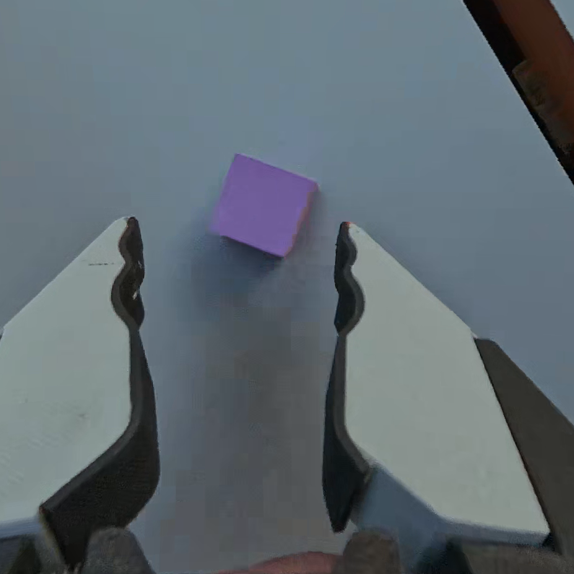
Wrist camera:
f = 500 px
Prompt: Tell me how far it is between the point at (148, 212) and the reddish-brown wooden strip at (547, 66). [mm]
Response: 140

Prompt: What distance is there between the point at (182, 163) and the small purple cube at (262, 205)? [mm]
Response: 44

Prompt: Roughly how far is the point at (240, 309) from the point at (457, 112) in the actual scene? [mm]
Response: 98

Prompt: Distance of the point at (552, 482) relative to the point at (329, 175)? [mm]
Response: 121

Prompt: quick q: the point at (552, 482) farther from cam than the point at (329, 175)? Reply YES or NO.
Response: NO

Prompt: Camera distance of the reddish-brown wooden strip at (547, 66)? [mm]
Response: 164

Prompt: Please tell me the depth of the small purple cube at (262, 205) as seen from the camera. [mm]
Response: 149

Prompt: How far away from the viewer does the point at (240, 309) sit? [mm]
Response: 182

